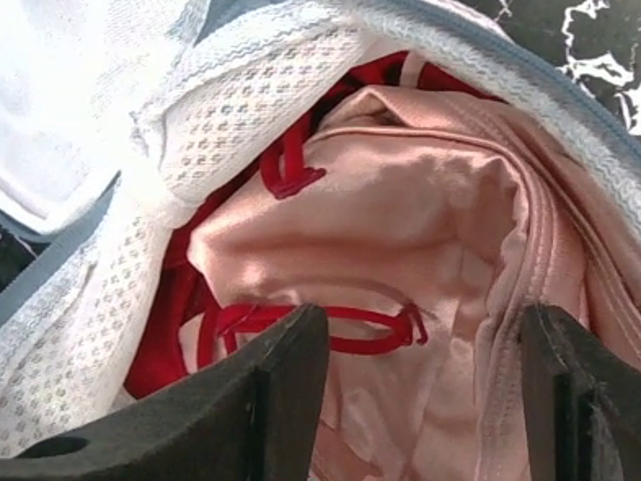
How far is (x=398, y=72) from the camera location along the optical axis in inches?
6.78

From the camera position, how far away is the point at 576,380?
9.3 centimetres

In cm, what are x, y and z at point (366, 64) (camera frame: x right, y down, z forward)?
(1.1, -4.2, 16.8)

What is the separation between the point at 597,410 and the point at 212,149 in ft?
0.389

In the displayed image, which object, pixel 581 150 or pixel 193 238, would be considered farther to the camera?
pixel 193 238

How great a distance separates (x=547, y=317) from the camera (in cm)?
12.5

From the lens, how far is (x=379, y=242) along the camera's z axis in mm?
178

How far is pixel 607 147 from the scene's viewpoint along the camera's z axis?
0.137m

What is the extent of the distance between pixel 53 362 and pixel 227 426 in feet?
0.394

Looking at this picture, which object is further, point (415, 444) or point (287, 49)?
point (415, 444)

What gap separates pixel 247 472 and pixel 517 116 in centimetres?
10.1

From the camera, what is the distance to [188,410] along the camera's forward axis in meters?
0.091

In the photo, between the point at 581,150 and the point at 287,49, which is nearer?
the point at 581,150

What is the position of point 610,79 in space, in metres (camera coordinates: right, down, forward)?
(0.091, -0.051, 0.209)

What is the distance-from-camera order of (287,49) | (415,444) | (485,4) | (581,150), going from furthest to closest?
(485,4) → (415,444) → (287,49) → (581,150)

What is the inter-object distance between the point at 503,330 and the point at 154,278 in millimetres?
91

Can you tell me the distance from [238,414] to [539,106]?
9.1cm

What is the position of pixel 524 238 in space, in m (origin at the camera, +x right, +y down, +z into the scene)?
(0.046, 0.000, 0.155)

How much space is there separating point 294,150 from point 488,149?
0.047m

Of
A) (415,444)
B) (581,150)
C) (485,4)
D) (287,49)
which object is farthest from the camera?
(485,4)

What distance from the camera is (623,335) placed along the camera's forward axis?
0.149 metres

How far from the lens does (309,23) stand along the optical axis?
15.7cm

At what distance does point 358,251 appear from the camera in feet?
0.594
